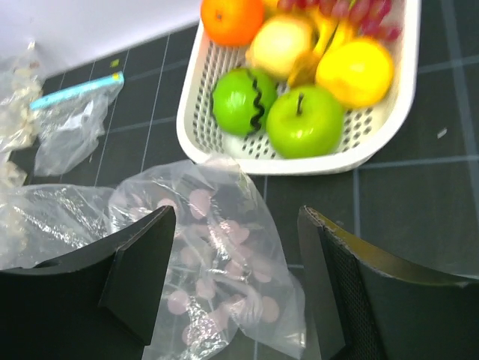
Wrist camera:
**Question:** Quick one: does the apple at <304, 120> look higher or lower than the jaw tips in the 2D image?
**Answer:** Higher

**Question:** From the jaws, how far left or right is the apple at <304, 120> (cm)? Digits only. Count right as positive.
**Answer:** 6.4

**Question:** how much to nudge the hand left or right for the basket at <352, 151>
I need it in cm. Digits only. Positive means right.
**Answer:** 9.2

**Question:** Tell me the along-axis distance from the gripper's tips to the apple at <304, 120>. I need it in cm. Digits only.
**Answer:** 14.1

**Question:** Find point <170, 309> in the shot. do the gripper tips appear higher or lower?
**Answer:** Higher

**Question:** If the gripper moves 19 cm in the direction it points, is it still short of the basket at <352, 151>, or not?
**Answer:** Nope

